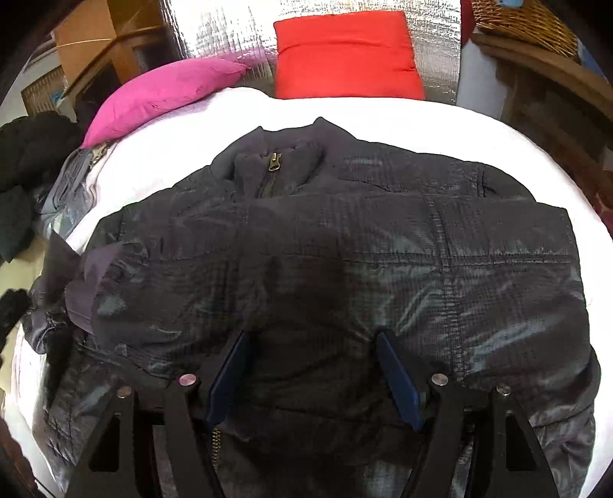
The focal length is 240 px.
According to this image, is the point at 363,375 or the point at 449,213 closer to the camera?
the point at 363,375

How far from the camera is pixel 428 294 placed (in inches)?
4.82

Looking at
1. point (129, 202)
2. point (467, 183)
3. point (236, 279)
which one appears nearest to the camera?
point (236, 279)

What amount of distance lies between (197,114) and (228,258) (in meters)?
0.408

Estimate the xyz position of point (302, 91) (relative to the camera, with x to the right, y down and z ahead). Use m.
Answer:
(-0.018, -0.445, 0.469)

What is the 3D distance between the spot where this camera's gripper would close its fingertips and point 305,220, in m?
0.069

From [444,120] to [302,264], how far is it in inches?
15.53

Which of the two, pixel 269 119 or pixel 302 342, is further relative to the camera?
pixel 269 119

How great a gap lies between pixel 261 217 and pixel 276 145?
5.84 inches

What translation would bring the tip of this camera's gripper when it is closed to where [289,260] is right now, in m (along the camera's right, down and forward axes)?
(-0.012, -0.041, 0.006)

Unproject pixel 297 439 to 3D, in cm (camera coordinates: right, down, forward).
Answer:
(-0.5, 8.1, 9.1)

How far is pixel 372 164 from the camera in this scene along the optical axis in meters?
0.199

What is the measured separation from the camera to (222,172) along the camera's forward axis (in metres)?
0.233

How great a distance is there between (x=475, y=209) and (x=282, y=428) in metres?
0.194

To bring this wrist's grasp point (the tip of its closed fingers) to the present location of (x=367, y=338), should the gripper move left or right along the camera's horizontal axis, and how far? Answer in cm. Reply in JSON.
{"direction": "right", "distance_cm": 2.8}

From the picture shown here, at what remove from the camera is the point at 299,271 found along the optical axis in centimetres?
13.2

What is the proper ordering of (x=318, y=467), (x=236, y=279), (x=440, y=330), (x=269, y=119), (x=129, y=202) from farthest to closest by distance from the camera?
(x=269, y=119), (x=129, y=202), (x=236, y=279), (x=440, y=330), (x=318, y=467)

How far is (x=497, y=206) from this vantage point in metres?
0.143

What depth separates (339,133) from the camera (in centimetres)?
24.2

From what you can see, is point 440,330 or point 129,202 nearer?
point 440,330

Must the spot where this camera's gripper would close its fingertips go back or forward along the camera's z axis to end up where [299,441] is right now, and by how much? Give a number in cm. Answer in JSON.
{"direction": "back", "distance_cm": 3.9}

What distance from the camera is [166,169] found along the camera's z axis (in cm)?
34.6

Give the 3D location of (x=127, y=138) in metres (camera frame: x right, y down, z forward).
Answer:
(-0.451, -0.322, 0.384)

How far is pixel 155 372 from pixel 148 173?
443mm

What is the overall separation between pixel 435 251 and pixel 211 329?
0.143 m

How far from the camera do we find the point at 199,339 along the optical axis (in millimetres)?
119

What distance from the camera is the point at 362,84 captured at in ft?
1.452
